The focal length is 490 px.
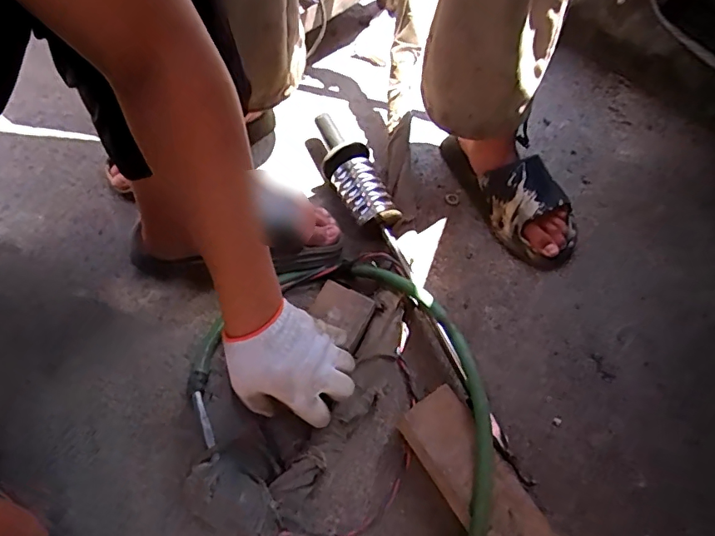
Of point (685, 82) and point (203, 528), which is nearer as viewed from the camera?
point (203, 528)

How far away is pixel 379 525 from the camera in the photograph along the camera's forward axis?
0.517 metres

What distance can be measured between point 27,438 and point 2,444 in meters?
0.021

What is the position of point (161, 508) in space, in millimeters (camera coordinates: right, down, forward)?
(-201, 245, 500)

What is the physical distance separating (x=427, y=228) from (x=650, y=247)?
33.4cm

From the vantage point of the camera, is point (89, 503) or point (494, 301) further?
point (494, 301)

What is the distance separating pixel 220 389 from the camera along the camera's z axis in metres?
0.578

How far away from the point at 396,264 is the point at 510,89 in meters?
0.248

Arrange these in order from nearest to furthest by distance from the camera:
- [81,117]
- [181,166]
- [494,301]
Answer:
[181,166]
[494,301]
[81,117]

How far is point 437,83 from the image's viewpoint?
61.9 centimetres

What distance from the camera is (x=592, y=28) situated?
0.923 m

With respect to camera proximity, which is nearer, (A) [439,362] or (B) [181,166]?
(B) [181,166]

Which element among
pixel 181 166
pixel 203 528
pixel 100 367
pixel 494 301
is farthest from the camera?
pixel 494 301

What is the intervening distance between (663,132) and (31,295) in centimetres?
100.3

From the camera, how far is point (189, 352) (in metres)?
0.596

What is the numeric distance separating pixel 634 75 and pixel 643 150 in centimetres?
16.8

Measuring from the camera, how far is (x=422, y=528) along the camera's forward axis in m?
0.519

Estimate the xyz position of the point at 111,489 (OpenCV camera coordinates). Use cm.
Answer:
(-25.3, 22.9, 50.5)

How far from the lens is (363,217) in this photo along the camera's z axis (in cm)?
67.1

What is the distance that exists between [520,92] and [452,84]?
0.080 meters

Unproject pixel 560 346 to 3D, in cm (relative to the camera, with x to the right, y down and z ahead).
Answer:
(26.2, 10.2, 63.3)

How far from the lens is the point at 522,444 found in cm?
57.4

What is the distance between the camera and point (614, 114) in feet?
2.846
